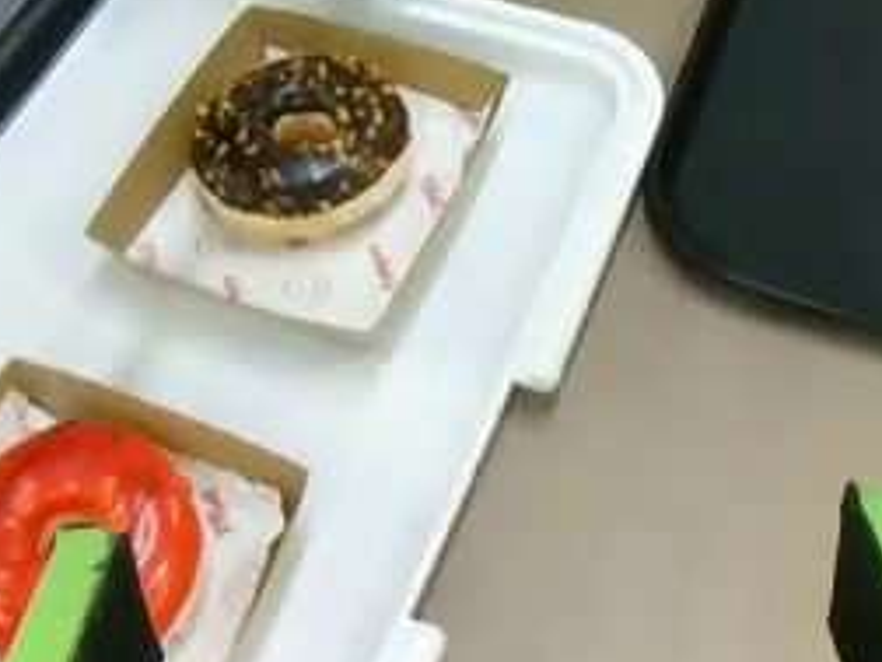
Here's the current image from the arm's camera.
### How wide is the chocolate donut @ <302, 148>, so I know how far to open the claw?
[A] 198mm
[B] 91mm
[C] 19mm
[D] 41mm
B

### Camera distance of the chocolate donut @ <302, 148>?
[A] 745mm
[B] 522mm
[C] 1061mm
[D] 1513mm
B

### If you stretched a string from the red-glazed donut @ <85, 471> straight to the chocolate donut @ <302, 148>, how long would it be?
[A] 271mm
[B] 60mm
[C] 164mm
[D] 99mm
C

